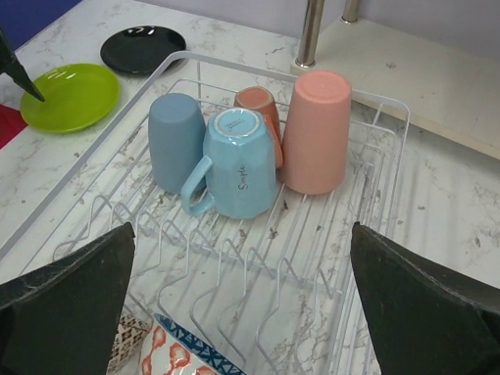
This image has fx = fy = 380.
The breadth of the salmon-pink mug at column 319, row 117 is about 6.9 centimeters.
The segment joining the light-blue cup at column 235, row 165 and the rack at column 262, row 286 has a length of 14.0 centimeters.
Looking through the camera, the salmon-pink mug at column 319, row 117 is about 39.2 centimeters away.
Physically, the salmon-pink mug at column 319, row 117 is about 14.3 centimeters in length.
